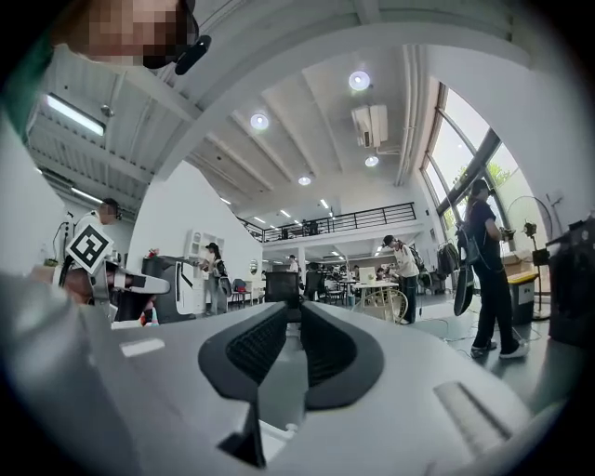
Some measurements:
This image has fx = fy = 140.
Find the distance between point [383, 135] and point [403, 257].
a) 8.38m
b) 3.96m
b
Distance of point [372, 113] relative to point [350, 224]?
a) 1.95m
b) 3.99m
b
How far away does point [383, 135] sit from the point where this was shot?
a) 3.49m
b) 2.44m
a
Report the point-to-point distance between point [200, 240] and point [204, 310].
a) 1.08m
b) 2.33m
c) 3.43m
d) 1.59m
d
